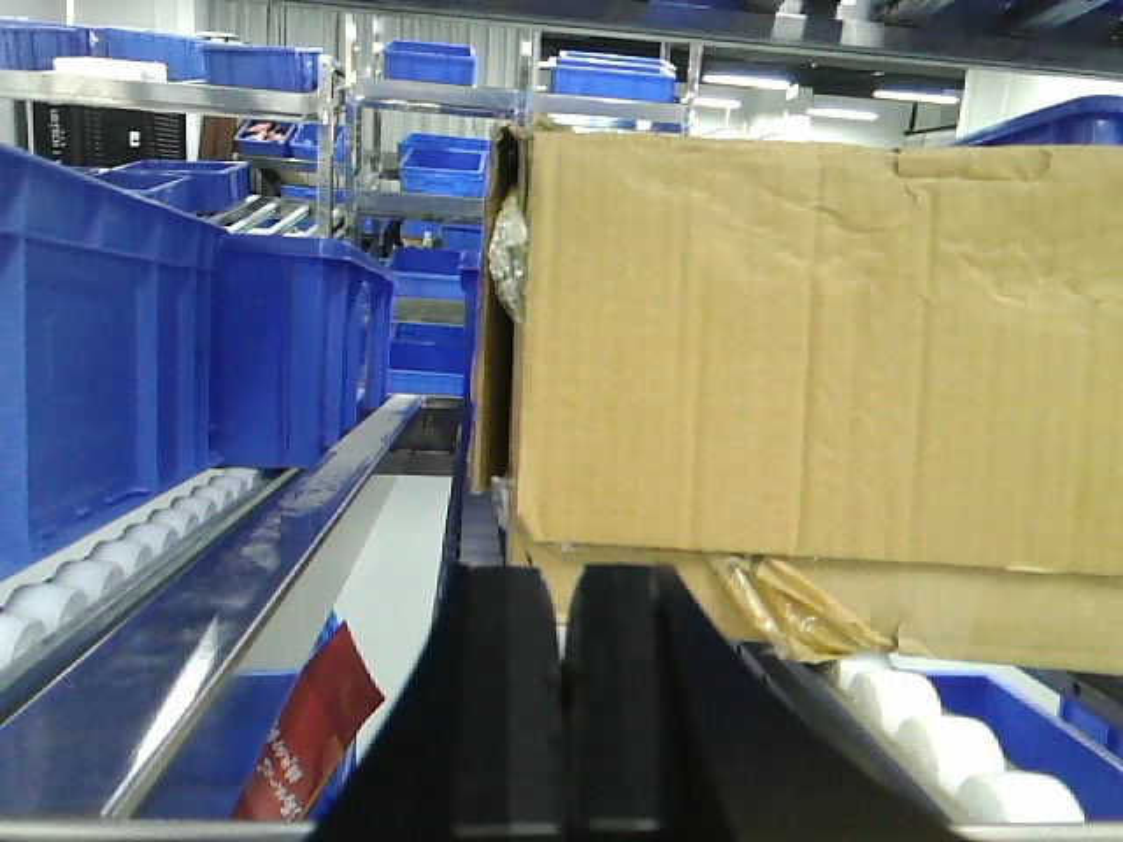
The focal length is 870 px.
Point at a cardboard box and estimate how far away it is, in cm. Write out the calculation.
Location: (797, 355)
Opposite edges: (796, 579), (809, 144)
Apparent span = √((809 − 796)² + (579 − 144)²) = 435 px
Real span ≈ 16.0 cm
Distance from the camera = focal length × real span ÷ apparent span = 870 × 16.0 ÷ 435 = 32.0 cm
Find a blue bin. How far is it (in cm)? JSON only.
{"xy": [102, 267], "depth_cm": 40.1}
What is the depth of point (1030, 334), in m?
0.316
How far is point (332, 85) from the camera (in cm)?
268.0
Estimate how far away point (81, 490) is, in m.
0.398
